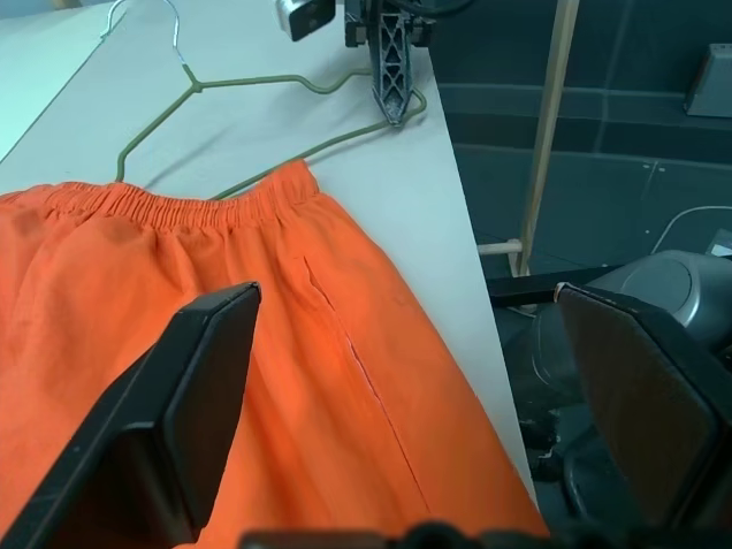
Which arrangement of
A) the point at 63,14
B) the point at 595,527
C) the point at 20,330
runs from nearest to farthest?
1. the point at 595,527
2. the point at 20,330
3. the point at 63,14

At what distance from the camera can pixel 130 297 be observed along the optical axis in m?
0.224

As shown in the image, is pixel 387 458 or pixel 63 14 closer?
pixel 387 458

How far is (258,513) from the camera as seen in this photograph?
0.154 m

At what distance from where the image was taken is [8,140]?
1.323 feet

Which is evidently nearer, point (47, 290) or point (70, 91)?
point (47, 290)

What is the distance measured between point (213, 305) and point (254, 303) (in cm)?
1.9

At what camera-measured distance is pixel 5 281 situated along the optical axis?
0.239m

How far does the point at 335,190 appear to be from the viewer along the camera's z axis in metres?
0.279

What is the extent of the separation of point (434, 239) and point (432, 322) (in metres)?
0.057

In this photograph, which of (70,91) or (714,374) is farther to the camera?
(70,91)

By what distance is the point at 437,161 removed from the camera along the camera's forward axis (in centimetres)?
28.6

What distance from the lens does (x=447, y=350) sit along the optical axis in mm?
195

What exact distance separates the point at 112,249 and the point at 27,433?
0.308 feet

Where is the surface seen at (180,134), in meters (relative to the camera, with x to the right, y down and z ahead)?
(-0.148, -0.112, 0.359)

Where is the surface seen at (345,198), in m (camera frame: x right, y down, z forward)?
(-0.012, -0.046, 0.273)

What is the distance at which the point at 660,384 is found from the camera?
0.226 feet

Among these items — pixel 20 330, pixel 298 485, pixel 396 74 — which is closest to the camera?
pixel 298 485

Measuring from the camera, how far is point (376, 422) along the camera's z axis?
0.576ft

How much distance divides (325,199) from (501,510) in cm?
17.8

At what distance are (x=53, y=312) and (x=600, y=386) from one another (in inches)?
9.14

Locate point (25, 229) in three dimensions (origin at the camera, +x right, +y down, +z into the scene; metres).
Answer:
(-0.197, -0.026, 0.261)

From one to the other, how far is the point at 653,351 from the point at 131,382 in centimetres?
8.0
